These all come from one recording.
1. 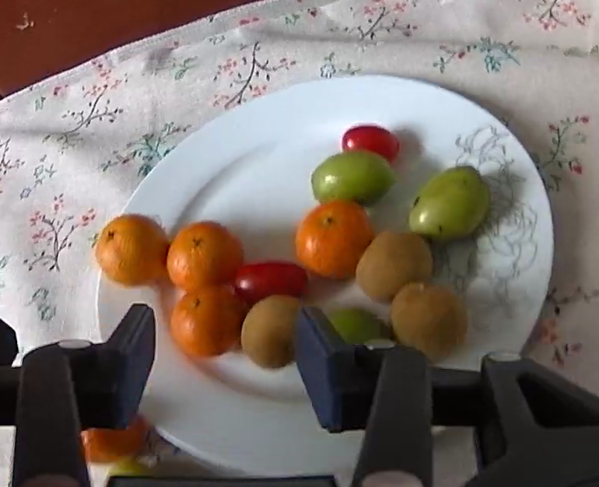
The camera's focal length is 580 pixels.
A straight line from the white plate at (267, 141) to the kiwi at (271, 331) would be 123 millimeters long.
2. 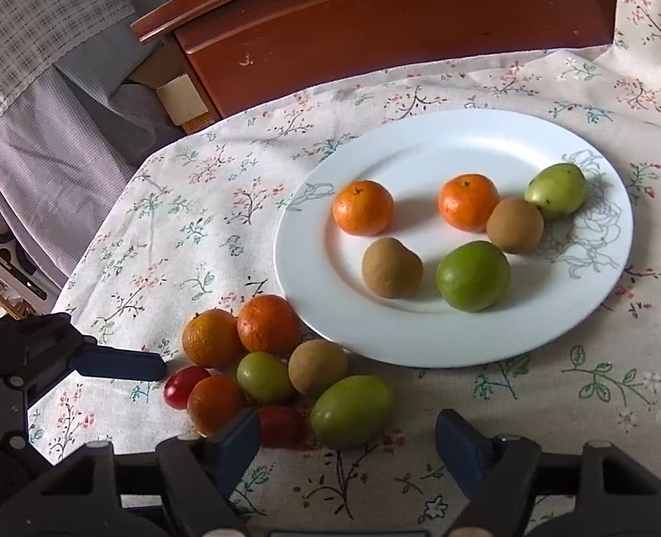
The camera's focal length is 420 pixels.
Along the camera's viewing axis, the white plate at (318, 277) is 223 millimeters out.
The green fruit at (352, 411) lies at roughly 153 millimeters from the camera.
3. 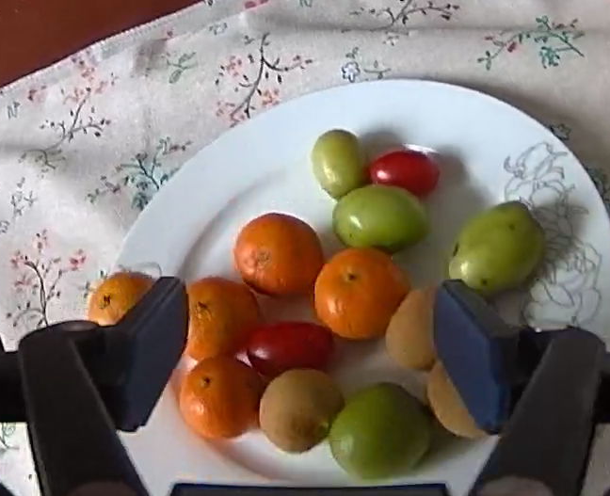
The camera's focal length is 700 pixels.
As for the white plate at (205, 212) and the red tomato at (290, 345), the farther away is the white plate.
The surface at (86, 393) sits 80 millimeters from the camera.
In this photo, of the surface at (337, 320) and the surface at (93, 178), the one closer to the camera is the surface at (337, 320).
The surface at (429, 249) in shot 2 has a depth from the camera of 216 millimeters.
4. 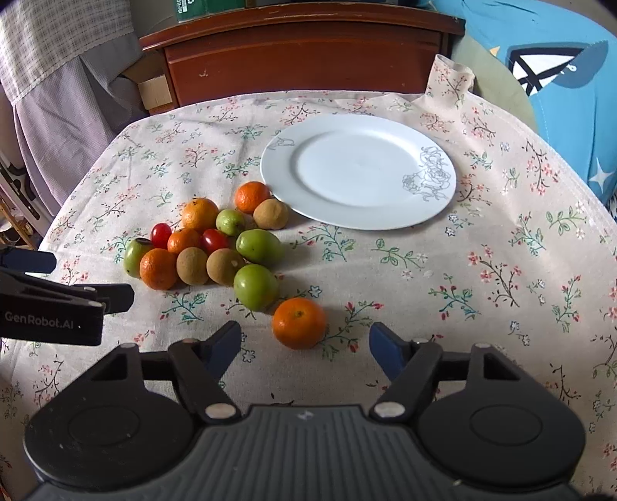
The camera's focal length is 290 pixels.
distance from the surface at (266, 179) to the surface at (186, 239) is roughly 97 millimeters
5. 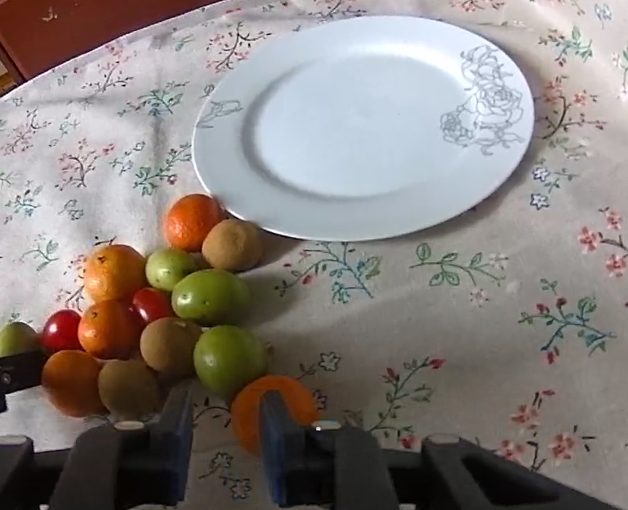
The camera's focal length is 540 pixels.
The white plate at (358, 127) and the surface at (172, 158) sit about 123 millimeters from each other.
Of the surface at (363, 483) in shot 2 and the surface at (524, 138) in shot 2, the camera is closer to the surface at (363, 483) in shot 2.
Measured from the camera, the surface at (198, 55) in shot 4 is 340 millimeters away.
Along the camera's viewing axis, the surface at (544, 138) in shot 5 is 277 millimeters out.
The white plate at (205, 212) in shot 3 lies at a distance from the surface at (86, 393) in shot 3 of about 229 millimeters.
